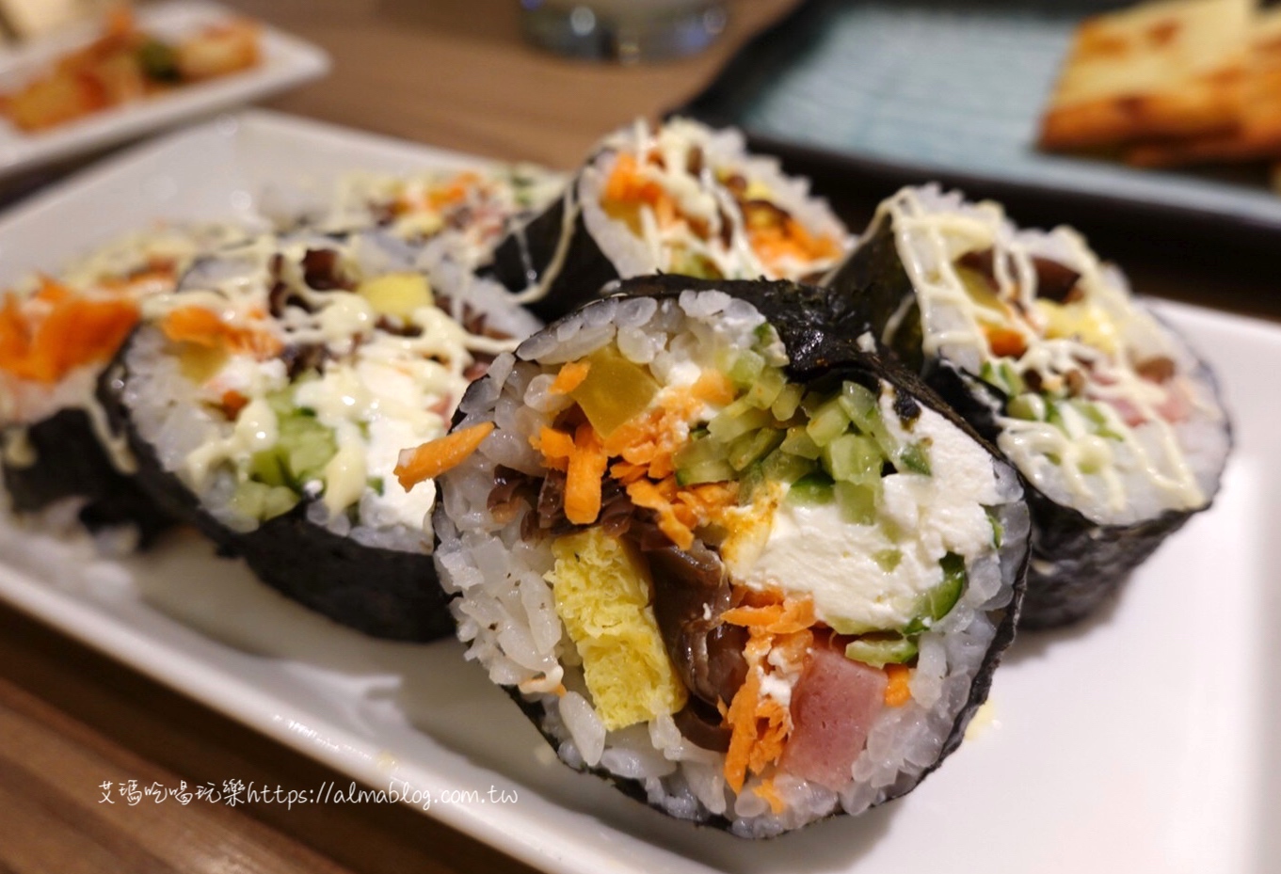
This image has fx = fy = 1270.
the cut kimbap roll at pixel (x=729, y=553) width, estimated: 6 cm.
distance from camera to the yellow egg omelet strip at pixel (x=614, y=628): 12 cm.
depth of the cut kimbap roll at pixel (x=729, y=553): 12 cm.
